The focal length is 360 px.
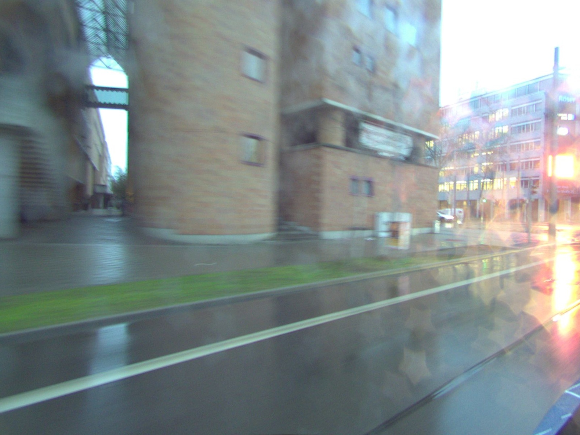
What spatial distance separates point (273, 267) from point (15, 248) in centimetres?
733

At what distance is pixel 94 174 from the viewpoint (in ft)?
229

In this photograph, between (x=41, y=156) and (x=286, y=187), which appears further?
(x=286, y=187)

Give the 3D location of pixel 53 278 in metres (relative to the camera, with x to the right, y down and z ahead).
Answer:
(-4.65, 1.15, 7.05)

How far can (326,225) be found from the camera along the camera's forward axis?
57.4 ft

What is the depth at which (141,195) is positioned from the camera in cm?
1458

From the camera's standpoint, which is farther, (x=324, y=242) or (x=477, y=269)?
(x=324, y=242)

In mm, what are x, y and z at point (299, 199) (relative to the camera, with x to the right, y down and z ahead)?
(512, -867, 18512)

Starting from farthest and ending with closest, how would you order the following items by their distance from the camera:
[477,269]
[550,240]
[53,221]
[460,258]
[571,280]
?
[550,240]
[53,221]
[460,258]
[477,269]
[571,280]

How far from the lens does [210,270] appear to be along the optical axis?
8.49 metres

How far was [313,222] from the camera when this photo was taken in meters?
17.9

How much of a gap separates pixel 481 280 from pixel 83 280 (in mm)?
8662

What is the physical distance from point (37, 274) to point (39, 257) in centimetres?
214

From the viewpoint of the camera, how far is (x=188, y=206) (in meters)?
13.5

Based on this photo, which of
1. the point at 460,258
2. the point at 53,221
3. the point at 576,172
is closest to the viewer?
the point at 460,258

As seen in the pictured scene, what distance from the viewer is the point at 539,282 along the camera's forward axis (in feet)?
27.1

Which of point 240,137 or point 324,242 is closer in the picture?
point 240,137

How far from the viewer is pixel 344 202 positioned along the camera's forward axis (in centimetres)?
1838

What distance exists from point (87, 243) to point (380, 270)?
30.4ft

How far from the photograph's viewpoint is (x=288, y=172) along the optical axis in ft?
62.7

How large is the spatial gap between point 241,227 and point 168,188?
10.1 feet

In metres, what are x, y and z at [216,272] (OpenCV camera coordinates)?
(-1.70, 1.22, 8.33)

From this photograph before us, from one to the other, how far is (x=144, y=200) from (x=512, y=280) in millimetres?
12631
